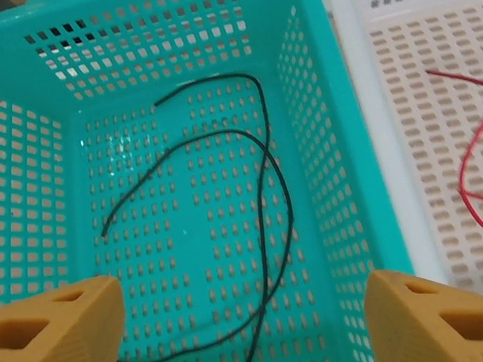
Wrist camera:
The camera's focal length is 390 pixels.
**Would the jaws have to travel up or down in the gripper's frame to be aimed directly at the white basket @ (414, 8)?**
up

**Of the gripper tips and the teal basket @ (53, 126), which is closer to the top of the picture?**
the teal basket @ (53, 126)

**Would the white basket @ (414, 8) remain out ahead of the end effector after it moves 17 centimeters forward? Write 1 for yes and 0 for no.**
1

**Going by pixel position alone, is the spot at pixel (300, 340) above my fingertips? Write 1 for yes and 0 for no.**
0

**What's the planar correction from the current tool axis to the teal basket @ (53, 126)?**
left 16.5 centimeters, down 5.9 centimeters

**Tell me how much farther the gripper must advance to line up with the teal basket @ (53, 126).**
24.4 centimeters

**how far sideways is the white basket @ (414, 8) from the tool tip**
right 15.0 centimeters

